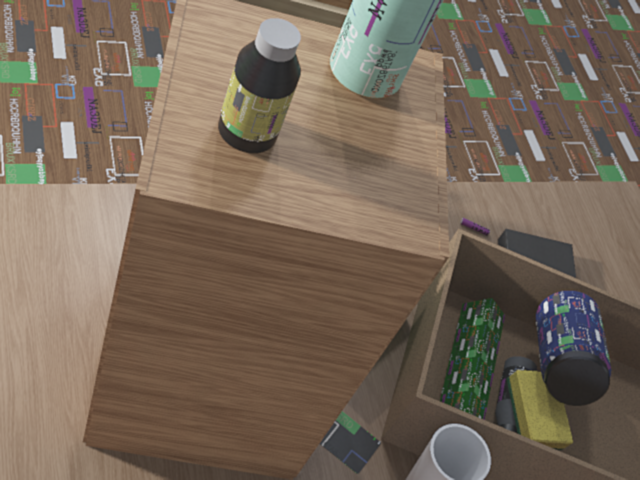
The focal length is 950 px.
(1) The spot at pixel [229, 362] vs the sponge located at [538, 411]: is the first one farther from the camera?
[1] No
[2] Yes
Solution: [1] No
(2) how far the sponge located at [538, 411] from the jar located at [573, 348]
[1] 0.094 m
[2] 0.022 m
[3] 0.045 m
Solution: [1] 0.094 m
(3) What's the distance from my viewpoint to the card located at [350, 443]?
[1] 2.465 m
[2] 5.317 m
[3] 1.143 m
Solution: [3] 1.143 m
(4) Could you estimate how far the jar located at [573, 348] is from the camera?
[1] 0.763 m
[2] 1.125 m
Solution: [2] 1.125 m
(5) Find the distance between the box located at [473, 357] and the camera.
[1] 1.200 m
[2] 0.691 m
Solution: [1] 1.200 m
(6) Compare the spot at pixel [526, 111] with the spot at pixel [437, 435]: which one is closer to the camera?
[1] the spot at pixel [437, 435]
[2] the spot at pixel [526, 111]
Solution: [1] the spot at pixel [437, 435]
